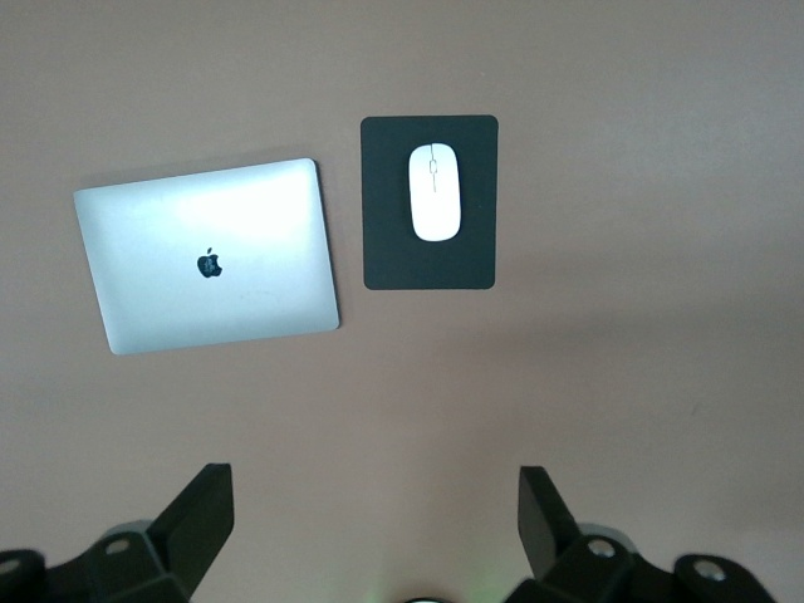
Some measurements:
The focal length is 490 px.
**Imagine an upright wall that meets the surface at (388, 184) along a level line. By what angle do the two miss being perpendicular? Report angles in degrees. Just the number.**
1

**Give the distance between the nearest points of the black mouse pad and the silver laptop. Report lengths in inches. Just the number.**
1.5

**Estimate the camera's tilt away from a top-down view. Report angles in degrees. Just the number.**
10

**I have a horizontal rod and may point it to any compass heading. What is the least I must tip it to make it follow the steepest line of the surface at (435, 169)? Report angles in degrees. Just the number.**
6

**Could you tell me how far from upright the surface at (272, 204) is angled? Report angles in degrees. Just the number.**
89

